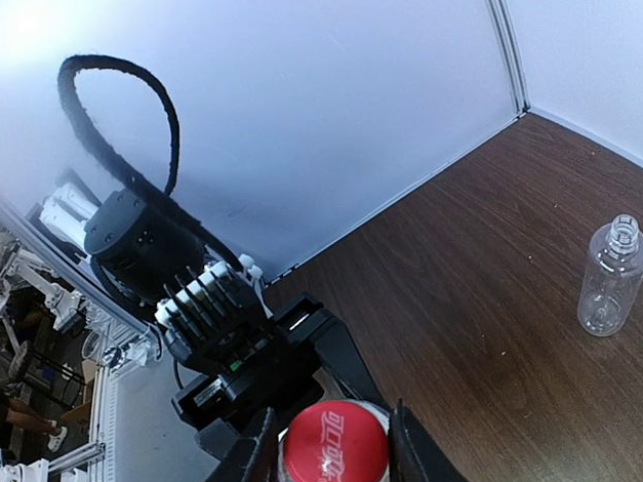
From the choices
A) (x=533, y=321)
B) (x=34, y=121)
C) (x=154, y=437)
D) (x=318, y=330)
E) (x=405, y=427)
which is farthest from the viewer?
(x=154, y=437)

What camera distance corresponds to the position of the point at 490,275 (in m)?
0.460

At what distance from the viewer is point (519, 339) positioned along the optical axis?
37.9cm

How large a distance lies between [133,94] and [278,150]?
26.5 cm

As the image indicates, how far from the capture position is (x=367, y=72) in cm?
56.0

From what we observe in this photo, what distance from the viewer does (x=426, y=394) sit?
399 millimetres

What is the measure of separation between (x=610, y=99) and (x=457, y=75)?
0.310 metres

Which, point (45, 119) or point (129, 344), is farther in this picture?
point (129, 344)

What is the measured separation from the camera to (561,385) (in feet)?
1.029

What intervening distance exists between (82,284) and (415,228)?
2.170 feet

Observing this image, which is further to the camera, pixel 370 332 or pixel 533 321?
pixel 370 332

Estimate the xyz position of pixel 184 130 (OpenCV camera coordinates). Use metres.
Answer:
(-0.224, -0.179, 0.517)

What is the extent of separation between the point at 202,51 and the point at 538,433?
0.681 meters

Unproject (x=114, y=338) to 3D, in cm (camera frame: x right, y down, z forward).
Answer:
(-56.6, 26.7, 81.0)

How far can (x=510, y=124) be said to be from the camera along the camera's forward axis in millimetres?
644

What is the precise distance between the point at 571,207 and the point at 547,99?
0.300 meters

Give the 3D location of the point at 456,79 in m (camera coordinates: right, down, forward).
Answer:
(0.273, -0.327, 0.616)

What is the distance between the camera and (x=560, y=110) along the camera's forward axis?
572 mm

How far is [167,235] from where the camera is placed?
187mm

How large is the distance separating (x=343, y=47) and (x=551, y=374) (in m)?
0.573

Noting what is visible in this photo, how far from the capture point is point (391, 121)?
626 mm

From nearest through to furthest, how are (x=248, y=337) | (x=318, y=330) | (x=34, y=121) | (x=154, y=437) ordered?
(x=248, y=337) < (x=318, y=330) < (x=34, y=121) < (x=154, y=437)

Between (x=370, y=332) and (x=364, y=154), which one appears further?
(x=364, y=154)
